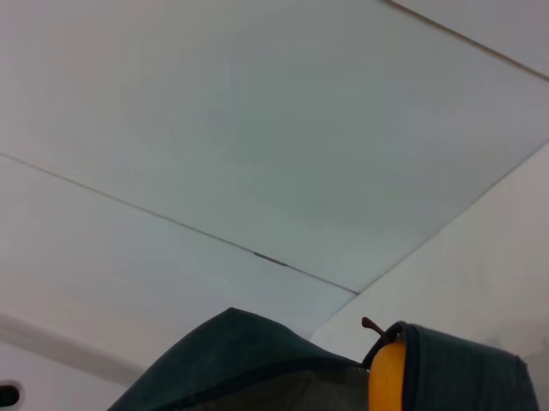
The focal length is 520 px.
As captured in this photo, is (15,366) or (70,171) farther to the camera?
(15,366)

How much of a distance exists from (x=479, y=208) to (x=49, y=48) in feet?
1.241

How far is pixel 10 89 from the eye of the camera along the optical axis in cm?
46.7

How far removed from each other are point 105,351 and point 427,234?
2.695 ft

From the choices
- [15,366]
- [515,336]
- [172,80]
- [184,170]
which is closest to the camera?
[515,336]

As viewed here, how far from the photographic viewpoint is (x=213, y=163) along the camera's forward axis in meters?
0.492

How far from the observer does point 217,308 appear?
0.779 meters

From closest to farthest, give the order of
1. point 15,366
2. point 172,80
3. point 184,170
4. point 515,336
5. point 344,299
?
point 515,336
point 172,80
point 184,170
point 344,299
point 15,366

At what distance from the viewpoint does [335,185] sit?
48.4 cm

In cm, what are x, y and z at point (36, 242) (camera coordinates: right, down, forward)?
(-34.3, 5.0, 73.7)

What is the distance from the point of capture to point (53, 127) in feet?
1.636

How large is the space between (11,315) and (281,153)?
838 mm

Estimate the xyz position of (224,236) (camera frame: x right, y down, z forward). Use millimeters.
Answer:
(-65, 35, 600)

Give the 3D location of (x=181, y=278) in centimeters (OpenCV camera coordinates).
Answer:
(-13.7, 10.0, 72.0)

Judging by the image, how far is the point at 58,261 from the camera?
0.773 meters

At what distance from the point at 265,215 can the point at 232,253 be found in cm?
10.1

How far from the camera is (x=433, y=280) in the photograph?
1.566 feet

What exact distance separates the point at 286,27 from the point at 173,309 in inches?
22.51

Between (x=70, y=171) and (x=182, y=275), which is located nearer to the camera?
(x=70, y=171)

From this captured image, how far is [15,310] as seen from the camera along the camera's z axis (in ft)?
3.353

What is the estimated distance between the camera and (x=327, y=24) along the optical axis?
0.346m

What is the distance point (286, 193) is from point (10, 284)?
0.635m
